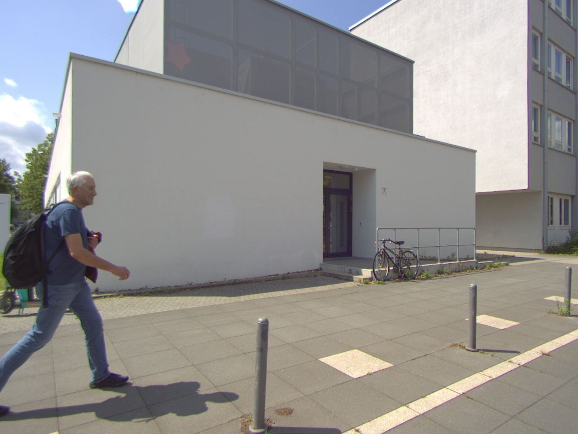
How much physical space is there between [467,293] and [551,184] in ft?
54.8

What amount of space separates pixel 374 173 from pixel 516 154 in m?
10.6

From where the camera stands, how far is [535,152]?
722 inches

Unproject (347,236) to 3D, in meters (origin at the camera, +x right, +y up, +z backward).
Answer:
(2.06, -0.67, -12.47)

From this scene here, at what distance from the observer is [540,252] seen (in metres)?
17.2

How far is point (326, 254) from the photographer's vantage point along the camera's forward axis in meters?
11.8

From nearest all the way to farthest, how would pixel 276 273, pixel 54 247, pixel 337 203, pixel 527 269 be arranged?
pixel 54 247
pixel 276 273
pixel 527 269
pixel 337 203

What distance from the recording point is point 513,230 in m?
19.5

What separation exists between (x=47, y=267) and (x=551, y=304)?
7.23 m

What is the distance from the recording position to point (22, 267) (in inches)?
102

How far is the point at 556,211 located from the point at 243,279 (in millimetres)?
20786

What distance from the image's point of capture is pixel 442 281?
8462 millimetres

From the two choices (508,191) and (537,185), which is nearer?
(537,185)

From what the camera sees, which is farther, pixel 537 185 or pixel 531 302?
pixel 537 185

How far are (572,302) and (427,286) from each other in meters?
2.49

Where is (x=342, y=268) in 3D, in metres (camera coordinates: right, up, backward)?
(1.41, -1.31, -9.35)

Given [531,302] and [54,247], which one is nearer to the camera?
[54,247]

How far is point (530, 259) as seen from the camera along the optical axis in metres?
13.5

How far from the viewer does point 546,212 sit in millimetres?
19827

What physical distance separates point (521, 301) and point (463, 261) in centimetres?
454

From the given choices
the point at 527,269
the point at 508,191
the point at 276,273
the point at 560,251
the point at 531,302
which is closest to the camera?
the point at 531,302

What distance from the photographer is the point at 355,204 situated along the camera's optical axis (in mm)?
12249

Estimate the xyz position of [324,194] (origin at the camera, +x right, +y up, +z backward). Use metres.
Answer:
(1.17, 0.73, -11.83)
